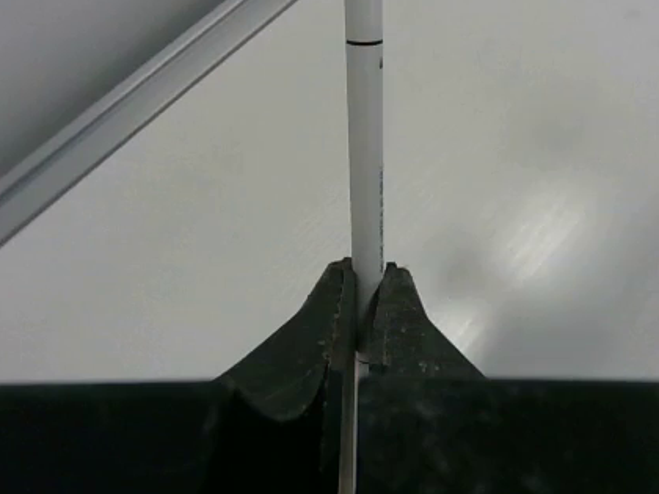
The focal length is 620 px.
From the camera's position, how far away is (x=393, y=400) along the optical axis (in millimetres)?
38

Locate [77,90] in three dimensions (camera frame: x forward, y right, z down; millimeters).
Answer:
(496, -195, -123)

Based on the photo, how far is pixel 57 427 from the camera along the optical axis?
0.036 meters

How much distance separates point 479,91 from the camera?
478mm

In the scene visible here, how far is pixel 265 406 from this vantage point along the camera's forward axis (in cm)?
6.8

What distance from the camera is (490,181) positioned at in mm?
455

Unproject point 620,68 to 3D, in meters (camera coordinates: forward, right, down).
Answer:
(0.482, 0.244, -0.150)

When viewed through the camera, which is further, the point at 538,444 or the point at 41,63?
the point at 41,63

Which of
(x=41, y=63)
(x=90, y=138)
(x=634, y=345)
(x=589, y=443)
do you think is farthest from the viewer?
(x=90, y=138)

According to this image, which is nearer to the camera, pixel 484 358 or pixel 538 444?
pixel 538 444

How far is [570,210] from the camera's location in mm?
446

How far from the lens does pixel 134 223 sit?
0.454m

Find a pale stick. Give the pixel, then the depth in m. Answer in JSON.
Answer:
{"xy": [363, 60], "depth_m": 0.110}

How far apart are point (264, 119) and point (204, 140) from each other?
0.047 meters

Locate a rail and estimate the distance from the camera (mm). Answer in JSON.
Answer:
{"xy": [131, 115], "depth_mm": 492}

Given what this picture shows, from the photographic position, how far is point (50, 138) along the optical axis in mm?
496

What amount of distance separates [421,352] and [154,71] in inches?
18.56

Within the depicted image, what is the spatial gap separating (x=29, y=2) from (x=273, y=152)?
18.6 cm

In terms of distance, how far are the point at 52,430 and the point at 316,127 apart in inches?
17.65
